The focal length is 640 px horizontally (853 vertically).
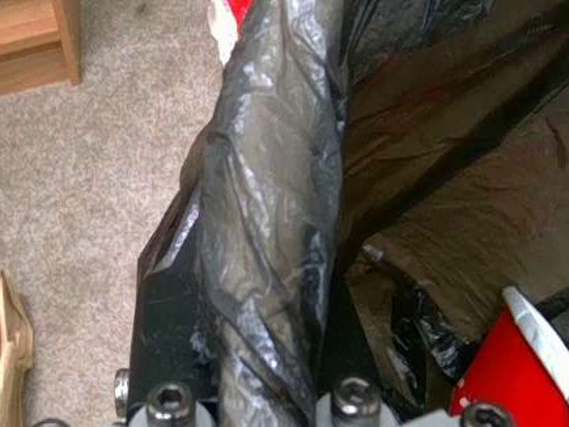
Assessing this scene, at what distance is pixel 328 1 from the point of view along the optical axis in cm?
11.5

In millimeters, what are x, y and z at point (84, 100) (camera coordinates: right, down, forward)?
(-263, -111, 813)

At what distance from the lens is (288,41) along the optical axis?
0.372 ft

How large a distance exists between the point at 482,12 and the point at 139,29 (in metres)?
0.78

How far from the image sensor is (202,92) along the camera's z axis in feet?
2.67

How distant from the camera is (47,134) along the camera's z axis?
78.0 centimetres

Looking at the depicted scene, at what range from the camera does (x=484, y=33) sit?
0.619ft

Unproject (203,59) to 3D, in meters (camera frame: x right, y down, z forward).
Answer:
(-0.110, -0.154, 0.852)

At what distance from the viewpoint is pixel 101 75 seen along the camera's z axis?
2.752 ft

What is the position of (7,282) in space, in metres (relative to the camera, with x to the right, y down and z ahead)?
(-0.274, 0.052, 0.601)

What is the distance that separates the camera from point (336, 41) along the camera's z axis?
115 mm

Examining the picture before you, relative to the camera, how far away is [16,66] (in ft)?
2.64

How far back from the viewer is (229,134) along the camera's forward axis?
113 millimetres
